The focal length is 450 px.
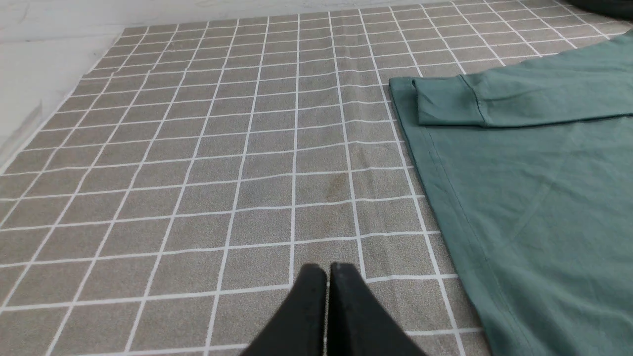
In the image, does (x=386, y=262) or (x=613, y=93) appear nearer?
(x=386, y=262)

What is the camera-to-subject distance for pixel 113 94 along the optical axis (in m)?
0.537

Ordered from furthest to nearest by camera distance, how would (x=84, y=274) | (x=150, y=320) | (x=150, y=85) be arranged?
1. (x=150, y=85)
2. (x=84, y=274)
3. (x=150, y=320)

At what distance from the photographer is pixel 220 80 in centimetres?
54.7

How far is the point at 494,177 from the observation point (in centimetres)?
35.8

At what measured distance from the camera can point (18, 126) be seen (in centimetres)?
49.0

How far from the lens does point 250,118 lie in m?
0.466

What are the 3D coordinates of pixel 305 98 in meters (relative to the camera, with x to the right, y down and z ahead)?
(-0.015, -0.095, 0.492)

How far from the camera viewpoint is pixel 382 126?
1.422 ft

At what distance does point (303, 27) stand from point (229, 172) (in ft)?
1.184

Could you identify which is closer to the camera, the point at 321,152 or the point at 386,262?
the point at 386,262

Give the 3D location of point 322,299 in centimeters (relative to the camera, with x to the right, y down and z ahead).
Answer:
(0.1, 2.4, 9.5)

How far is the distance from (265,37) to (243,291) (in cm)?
46.2

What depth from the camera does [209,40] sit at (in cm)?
65.4

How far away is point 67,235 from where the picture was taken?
0.345 meters

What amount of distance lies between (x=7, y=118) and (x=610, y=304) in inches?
23.55

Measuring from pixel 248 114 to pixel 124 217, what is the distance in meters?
0.173

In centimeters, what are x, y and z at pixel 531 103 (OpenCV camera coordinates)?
(20.4, -7.7, 43.0)

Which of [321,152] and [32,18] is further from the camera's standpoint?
[32,18]

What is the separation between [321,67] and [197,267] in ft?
1.077

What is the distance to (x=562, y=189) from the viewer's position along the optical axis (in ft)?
1.116

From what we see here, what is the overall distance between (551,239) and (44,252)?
36.1 centimetres

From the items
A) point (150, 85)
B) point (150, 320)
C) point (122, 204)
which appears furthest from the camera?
point (150, 85)
